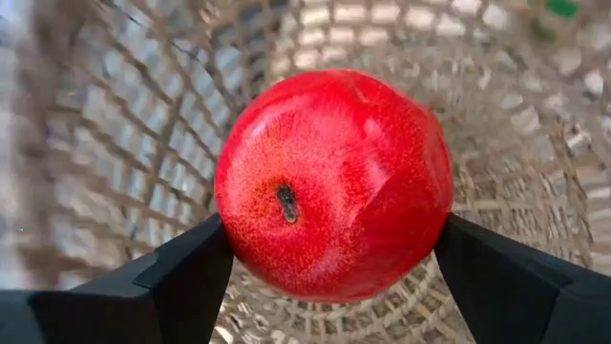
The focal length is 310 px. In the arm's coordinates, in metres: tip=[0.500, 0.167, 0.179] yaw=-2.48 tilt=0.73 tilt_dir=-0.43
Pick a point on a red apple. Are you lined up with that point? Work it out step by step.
Red apple: pixel (333, 182)
Where the gripper would land if lowered straight down: (336, 228)
Gap right in the image ≈ 0.011 m
Gap up in the image ≈ 0.006 m
Image right, in the arm's axes = (cos(yaw), sin(yaw)) = (cos(-2.48), sin(-2.48)) = (-0.789, -0.614)
Image up, in the arm's axes = (-sin(yaw), cos(yaw)) = (0.614, -0.789)
Move = gap right * image right + gap up * image up = 0.011 * (-0.789, -0.614) + 0.006 * (0.614, -0.789) = (-0.005, -0.011) m
Target = tip + move = (0.500, 0.167) + (-0.005, -0.011) = (0.495, 0.156) m
Distance to move = sqrt((-0.005)^2 + (-0.011)^2) = 0.012 m
Lined up (within 0.02 m)? 0.012 < 0.02, so yes
